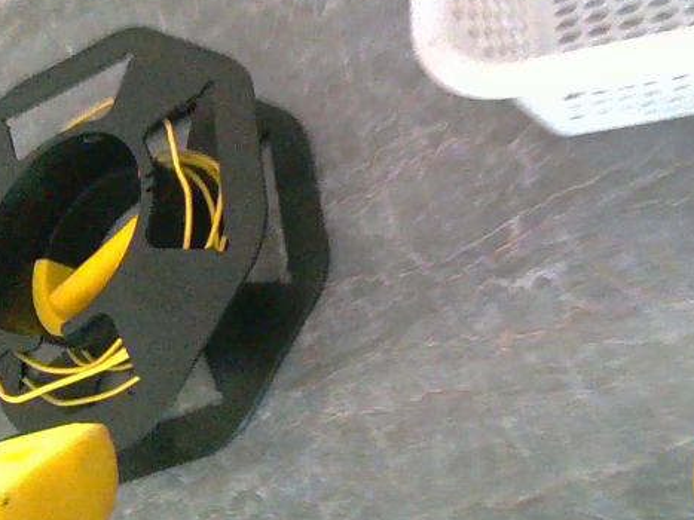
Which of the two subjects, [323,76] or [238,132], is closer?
[238,132]

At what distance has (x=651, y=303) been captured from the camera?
0.24 meters

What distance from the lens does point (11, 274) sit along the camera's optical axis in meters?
0.37

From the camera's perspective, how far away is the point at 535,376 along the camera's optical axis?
25.9 cm

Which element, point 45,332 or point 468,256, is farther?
point 45,332

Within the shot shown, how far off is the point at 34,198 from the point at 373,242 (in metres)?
0.22

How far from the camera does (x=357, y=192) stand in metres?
0.34

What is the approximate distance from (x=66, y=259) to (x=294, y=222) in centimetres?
16.0

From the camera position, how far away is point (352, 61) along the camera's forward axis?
0.37m

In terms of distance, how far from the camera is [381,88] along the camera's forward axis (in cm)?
35.4

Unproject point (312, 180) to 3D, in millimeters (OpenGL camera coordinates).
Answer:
(-20, 48, -353)

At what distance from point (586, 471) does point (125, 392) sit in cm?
20.8

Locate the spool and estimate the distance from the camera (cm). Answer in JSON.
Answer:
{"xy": [205, 299], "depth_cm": 27.5}

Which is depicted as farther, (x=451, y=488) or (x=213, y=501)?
(x=213, y=501)

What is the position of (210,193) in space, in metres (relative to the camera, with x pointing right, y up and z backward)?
(-0.077, 0.038, -0.337)

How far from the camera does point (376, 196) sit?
32.9cm

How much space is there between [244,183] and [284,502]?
159mm

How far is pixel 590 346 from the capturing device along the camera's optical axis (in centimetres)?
25.2
